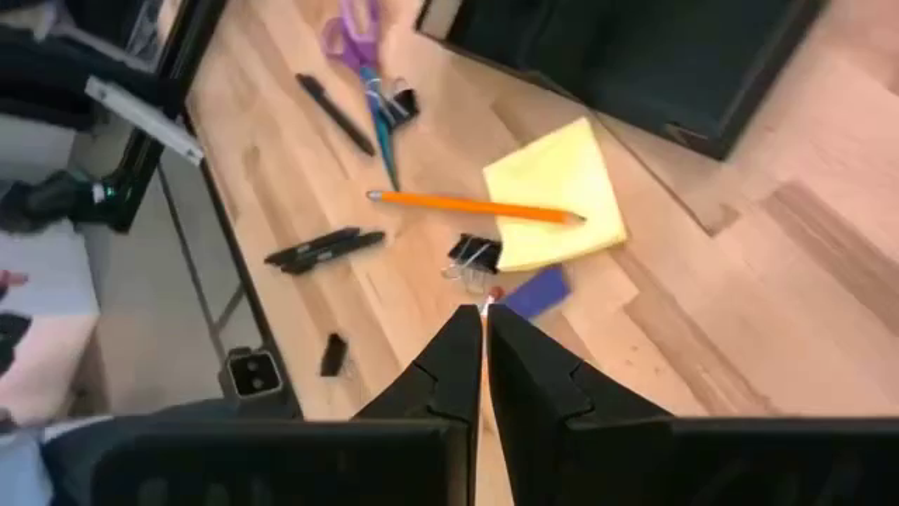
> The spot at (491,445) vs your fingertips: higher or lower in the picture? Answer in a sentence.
The spot at (491,445) is lower in the picture.
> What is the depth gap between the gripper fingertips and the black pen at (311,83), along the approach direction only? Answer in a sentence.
Measured along the approach axis, the fingertips are short of the black pen at (311,83) by 36.7 cm.
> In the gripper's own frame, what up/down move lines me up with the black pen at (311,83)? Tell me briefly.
Shift 5.2 cm up.
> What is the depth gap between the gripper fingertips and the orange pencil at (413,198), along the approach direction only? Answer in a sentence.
Measured along the approach axis, the fingertips are short of the orange pencil at (413,198) by 23.7 cm.
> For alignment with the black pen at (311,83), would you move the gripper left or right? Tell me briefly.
The black pen at (311,83) lies to the gripper's left.
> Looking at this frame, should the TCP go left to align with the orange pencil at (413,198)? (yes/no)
yes
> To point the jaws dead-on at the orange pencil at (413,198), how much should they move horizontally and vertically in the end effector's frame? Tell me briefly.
The gripper should go 3.6 cm left and 2.8 cm down.
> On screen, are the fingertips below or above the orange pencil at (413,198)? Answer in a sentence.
The fingertips appear below the orange pencil at (413,198) in the frame.
